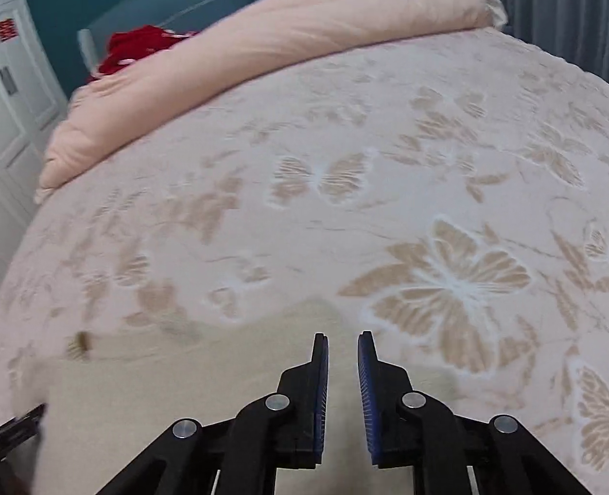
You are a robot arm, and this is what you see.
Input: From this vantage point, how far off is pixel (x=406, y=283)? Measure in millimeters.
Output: 223
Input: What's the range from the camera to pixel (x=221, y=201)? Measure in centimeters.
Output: 36.4
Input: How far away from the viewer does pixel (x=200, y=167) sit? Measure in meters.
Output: 0.449
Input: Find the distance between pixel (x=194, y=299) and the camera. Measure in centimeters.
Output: 27.3
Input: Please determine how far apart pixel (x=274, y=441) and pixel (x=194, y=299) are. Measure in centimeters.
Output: 22.9
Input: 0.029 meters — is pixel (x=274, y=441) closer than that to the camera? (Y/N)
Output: N
